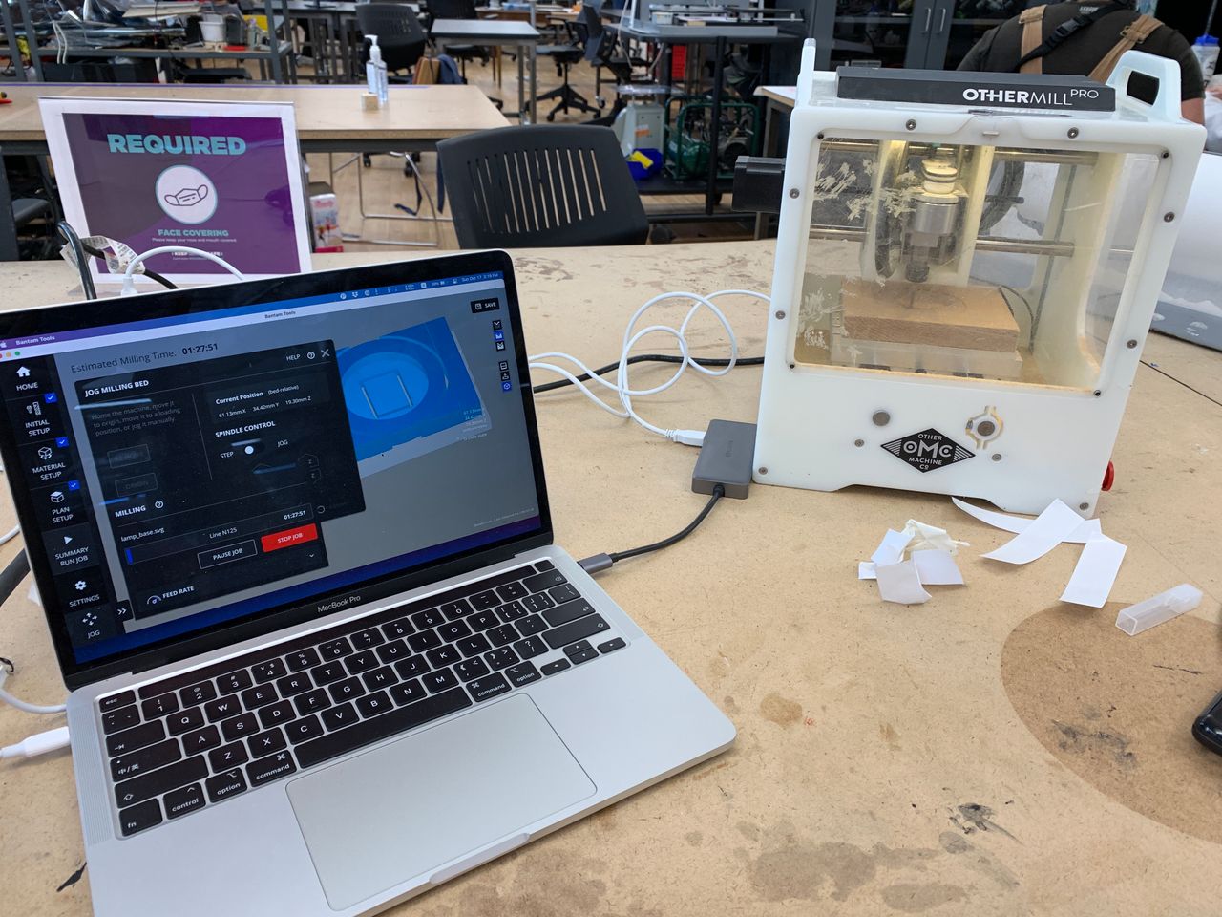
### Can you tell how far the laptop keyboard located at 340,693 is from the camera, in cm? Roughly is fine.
59 cm from the camera.

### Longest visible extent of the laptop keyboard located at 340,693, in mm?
Around 260 mm, longest side.

